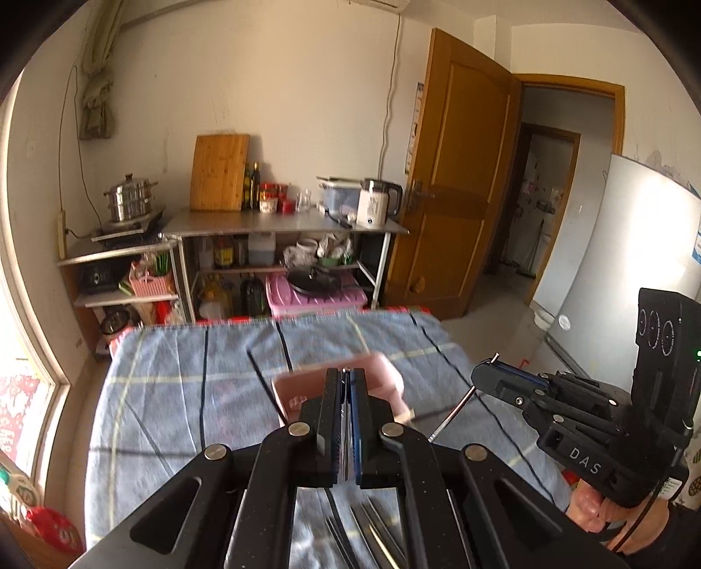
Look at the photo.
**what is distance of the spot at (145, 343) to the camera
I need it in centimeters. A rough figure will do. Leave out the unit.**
45

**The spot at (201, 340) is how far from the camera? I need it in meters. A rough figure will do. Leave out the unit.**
0.50

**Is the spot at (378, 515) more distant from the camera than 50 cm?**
no

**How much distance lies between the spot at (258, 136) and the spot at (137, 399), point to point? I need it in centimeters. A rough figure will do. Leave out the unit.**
142

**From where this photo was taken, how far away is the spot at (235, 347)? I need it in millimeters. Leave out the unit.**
502

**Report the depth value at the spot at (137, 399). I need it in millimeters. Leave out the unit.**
343

